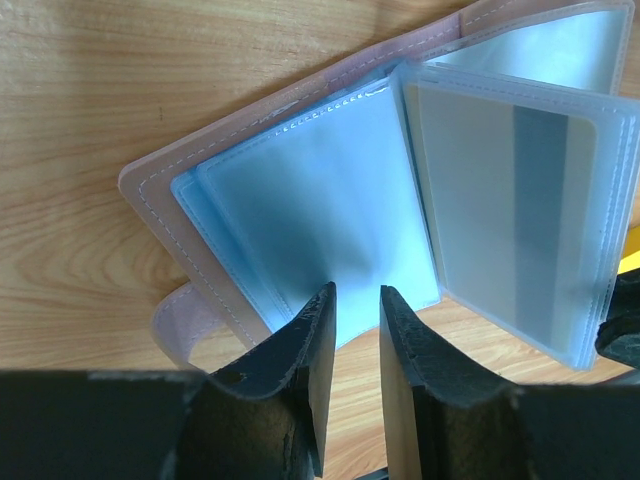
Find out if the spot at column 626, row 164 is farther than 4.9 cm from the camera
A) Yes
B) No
A) Yes
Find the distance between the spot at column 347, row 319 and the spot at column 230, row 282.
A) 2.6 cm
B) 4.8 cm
B) 4.8 cm
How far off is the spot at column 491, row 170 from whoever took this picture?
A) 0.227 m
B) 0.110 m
B) 0.110 m
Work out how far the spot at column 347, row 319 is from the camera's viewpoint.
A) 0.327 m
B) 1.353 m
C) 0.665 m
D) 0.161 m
D) 0.161 m
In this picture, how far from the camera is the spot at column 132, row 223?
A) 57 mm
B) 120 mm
B) 120 mm
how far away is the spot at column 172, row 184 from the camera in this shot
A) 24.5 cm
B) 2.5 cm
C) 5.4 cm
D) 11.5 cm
D) 11.5 cm
